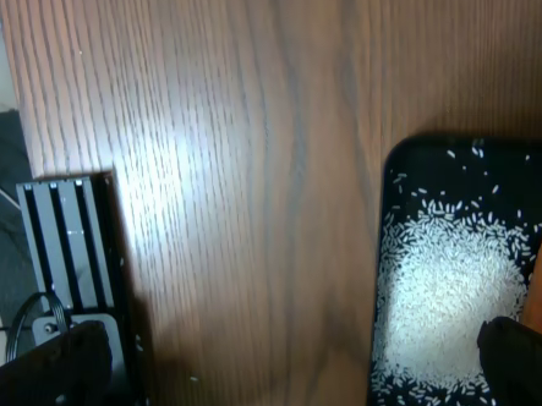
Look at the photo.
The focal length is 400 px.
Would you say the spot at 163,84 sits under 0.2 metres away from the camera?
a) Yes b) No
b

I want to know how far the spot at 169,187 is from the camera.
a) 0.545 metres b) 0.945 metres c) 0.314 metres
c

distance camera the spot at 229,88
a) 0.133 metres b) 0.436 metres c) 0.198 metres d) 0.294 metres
d

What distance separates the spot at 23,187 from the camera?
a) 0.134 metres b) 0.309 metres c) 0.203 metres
b

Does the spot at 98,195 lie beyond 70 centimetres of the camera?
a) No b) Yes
a

